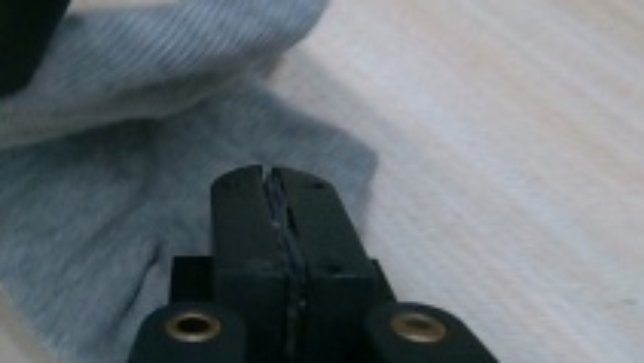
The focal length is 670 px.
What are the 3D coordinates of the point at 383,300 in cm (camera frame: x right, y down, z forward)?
(0.6, 1.3, 7.7)

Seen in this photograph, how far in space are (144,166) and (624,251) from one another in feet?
0.302

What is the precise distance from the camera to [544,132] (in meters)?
0.149

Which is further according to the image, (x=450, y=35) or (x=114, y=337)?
(x=450, y=35)

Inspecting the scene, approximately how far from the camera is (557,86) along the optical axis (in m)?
0.155

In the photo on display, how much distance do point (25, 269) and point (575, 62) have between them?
0.125 m

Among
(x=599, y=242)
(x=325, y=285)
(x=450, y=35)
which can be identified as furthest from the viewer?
(x=450, y=35)

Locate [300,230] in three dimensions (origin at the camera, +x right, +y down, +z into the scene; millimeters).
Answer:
(-3, 6, 83)

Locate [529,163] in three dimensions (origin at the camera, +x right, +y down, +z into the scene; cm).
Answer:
(4.2, -0.4, 14.5)

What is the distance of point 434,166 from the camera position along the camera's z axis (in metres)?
0.144

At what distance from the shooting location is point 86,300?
10.4cm

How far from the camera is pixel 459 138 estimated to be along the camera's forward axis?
148 millimetres

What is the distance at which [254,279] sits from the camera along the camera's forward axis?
2.93 inches

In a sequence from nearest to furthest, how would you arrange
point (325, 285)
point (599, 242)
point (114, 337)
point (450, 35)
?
point (325, 285)
point (114, 337)
point (599, 242)
point (450, 35)

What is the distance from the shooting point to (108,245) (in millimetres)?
108

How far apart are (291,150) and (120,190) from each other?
0.112ft

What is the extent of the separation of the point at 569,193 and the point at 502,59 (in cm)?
3.5

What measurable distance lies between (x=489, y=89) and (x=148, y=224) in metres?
0.083

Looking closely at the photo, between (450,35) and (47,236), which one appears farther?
(450,35)

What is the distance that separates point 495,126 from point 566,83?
0.020 meters

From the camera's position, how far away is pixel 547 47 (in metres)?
0.160

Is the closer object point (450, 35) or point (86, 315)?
point (86, 315)

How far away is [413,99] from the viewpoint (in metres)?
0.152
